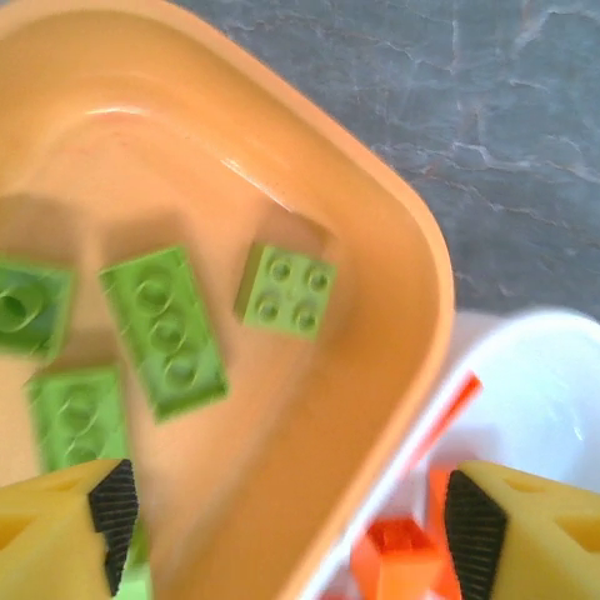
Input: Figure out the distance from the fingertips to the lime green lego at pixel (153, 293). Give it in metres.
Output: 0.113 metres
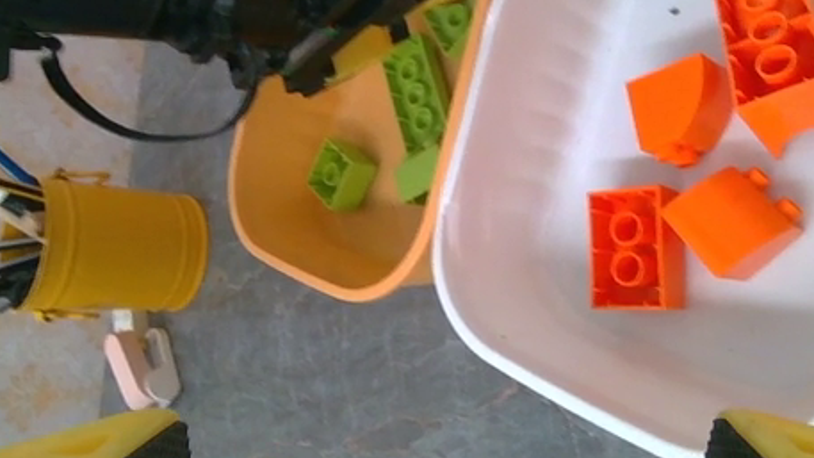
Input: Figure out the distance from the fingertips to the orange lego at pixel (789, 88). Give it in metres.
Output: 0.187 metres
